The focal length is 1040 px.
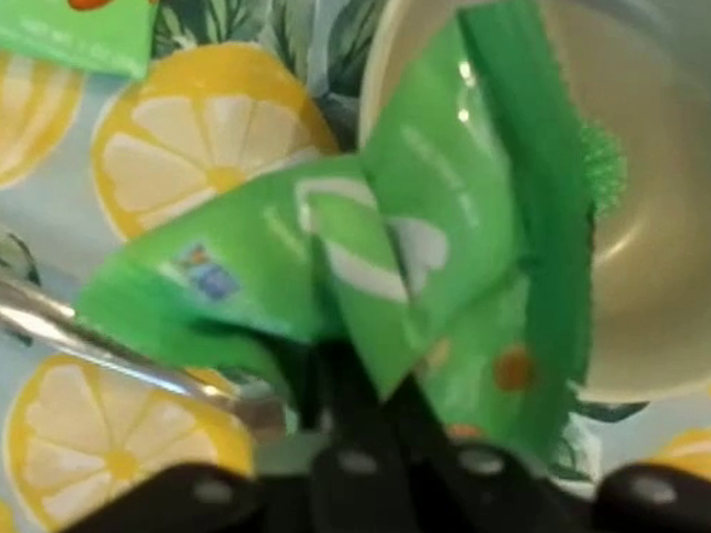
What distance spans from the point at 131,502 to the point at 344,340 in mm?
55

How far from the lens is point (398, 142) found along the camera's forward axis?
158 mm

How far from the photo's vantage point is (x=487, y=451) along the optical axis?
0.438 ft

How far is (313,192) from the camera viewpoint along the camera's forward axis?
0.157 meters

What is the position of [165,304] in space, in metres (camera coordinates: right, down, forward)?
(-0.029, 0.006, 0.158)

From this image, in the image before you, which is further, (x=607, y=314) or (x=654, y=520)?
(x=607, y=314)

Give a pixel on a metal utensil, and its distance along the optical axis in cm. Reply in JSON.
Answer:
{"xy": [14, 304], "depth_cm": 30.3}

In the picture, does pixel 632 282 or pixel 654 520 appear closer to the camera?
pixel 654 520

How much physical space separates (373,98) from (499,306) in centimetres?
12.1

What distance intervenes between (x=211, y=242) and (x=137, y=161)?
0.171m

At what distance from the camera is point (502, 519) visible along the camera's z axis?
11.7 cm

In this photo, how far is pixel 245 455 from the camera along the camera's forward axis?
0.334 meters

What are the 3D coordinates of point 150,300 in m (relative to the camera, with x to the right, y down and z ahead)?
(-0.032, 0.005, 0.159)

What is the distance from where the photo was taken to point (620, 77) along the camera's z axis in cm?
35.3

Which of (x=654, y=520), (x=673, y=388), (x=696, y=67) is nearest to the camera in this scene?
(x=654, y=520)

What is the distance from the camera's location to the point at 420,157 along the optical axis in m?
0.157

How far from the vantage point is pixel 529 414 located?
0.541 ft

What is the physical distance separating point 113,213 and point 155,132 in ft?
0.093

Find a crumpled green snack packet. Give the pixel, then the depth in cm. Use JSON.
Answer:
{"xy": [427, 215], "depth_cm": 15.6}

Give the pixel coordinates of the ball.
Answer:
[602,169]
